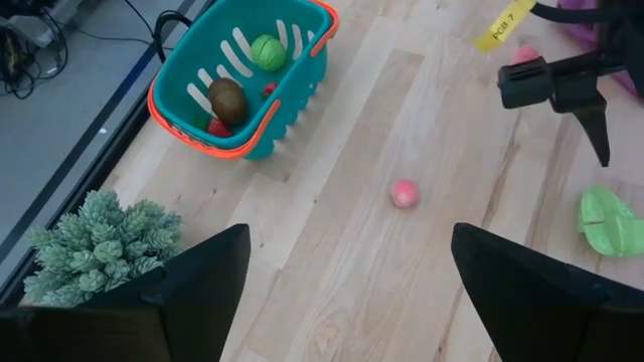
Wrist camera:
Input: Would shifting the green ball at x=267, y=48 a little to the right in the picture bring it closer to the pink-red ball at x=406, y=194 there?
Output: yes
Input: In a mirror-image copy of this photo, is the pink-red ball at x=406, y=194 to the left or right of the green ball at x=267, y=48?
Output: left
